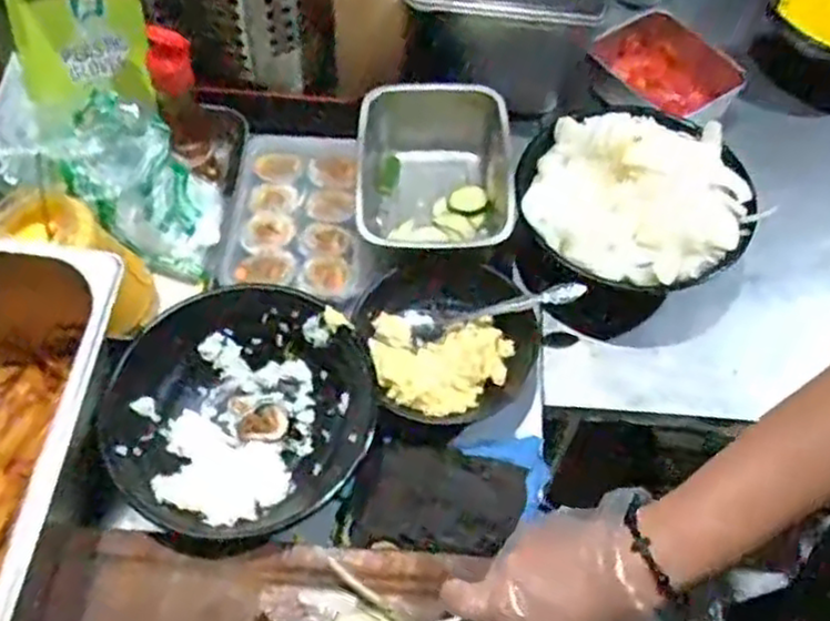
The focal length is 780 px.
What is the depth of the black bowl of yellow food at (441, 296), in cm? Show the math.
Edge pixels: (350, 319), (539, 320)
True span across the view ≈ 15.2 cm
Apparent span = √((539 − 350)² + (320 − 319)²) = 189 px
Depth = focal length × true span / apparent span = 780 × 15.2 / 189 = 62.7 cm
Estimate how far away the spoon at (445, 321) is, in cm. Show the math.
Edge pixels: (408, 323), (587, 291)
True span across the view ≈ 14.6 cm
Apparent span = √((587 − 408)² + (323 − 291)²) = 182 px
Depth = focal length × true span / apparent span = 780 × 14.6 / 182 = 62.6 cm
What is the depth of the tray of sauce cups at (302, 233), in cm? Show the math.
Edge pixels: (345, 139), (345, 311)
True span across the view ≈ 15.7 cm
Apparent span = 311 − 139 = 172 px
Depth = focal length × true span / apparent span = 780 × 15.7 / 172 = 71.2 cm
